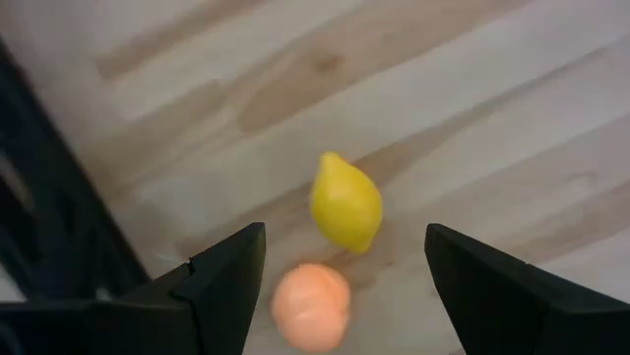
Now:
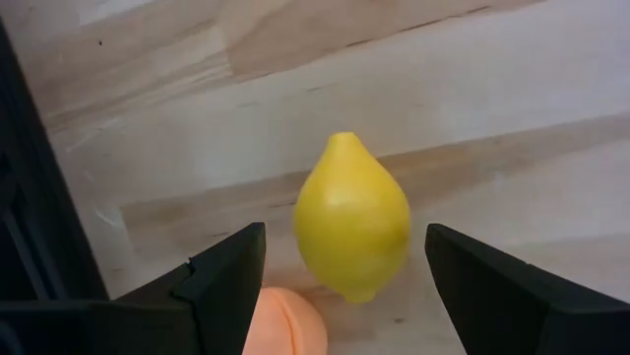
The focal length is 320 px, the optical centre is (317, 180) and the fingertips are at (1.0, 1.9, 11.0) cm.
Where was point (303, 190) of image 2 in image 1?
[314, 193]
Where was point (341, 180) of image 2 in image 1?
[334, 183]
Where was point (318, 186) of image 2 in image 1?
[324, 187]
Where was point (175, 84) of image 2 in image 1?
[202, 148]
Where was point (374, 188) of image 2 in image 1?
[355, 183]
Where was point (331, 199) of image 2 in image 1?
[331, 196]
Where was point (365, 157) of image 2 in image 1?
[345, 164]
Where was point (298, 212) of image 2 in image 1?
[313, 209]
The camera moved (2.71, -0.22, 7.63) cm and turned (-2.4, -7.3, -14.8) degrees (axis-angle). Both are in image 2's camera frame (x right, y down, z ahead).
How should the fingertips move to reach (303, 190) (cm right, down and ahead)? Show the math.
In image 1: (314, 193)
Lens distortion: small
With the camera's turn undone = (314, 193) rotated by (2.4, 7.3, 14.8) degrees = (353, 184)
Disparity in x = 353 − 303 = 50 px
Pixels from centre = 353 − 317 = 36 px
Depth = (focal length × move right − pixels from centre × move ahead) ÷ disparity = (320 × 2.71 − 36 × 7.63) ÷ 50 = (867.2 − 274.68) ÷ 50 = 592.52 ÷ 50 = 11.9 cm
Right of the camera = (x − centre x) × depth ÷ focal length = (303 − 317) × 11.9 ÷ 320 = -0.5 cm
Down from the camera = (y − centre y) × depth ÷ focal length = (190 − 180) × 11.9 ÷ 320 = 0.4 cm
Offset = (right, down, depth) − fingertips = (-0.5, 0.4, 11.9) − (1.0, 1.9, 11.0) = (-1.5, -1.5, 0.9) cm
Would the fingertips close on that exact spot? maybe
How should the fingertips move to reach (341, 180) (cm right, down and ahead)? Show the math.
In image 1: (334, 183)
Lens distortion: small
With the camera's turn undone = (334, 183) rotated by (2.4, 7.3, 14.8) degrees = (375, 179)
Disparity in x = 375 − 341 = 34 px
Pixels from centre = 375 − 317 = 58 px
Depth = (focal length × move right − pixels from centre × move ahead) ÷ disparity = (320 × 2.71 − 58 × 7.63) ÷ 34 = (867.2 − 442.54) ÷ 34 = 424.66 ÷ 34 = 12.5 cm
Right of the camera = (x − centre x) × depth ÷ focal length = (341 − 317) × 12.5 ÷ 320 = 0.9 cm
Down from the camera = (y − centre y) × depth ÷ focal length = (180 − 180) × 12.5 ÷ 320 = 0.0 cm
Offset = (right, down, depth) − fingertips = (0.9, 0.0, 12.5) − (1.0, 1.9, 11.0) = (-0.1, -1.9, 1.5) cm
Would the fingertips close on that exact spot? no
